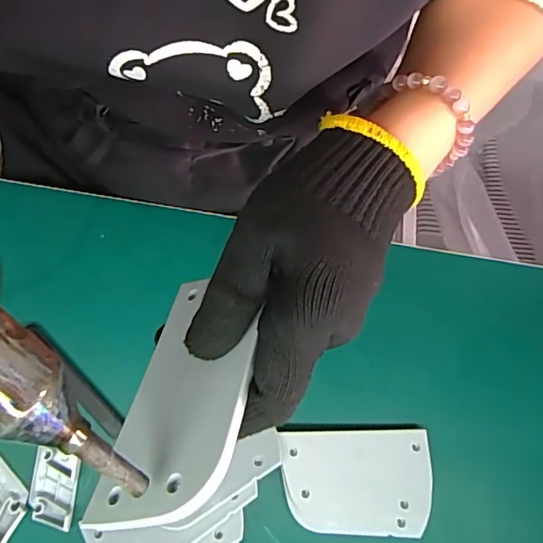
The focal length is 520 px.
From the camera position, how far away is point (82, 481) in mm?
411

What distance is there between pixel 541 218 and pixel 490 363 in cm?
48.8

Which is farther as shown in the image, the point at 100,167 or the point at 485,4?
the point at 100,167

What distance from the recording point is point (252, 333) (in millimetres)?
225

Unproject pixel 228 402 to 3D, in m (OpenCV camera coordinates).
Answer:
(-0.018, 0.051, 0.209)

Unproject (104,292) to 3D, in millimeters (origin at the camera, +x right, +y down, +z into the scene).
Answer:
(-148, 18, 441)

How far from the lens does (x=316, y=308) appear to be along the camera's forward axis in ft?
0.671

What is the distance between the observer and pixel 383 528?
1.419 feet

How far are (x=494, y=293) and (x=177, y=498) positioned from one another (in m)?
0.404

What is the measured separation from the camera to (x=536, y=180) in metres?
0.891

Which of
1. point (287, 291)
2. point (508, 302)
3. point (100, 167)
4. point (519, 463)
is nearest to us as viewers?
point (287, 291)

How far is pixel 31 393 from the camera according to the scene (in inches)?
6.14

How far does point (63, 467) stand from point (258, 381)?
0.275m

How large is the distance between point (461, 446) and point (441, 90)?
1.047 feet

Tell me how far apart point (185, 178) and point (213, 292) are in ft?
0.711

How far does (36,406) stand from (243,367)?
85mm

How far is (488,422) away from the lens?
474 millimetres

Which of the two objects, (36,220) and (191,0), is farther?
(36,220)

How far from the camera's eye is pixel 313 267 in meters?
0.205

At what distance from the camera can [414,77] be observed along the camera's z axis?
0.827ft

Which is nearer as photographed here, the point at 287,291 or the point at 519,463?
the point at 287,291

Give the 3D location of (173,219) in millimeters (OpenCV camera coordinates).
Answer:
(-91, -48, 463)

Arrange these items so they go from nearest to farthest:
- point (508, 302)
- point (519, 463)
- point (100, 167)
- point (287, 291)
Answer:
point (287, 291)
point (100, 167)
point (519, 463)
point (508, 302)
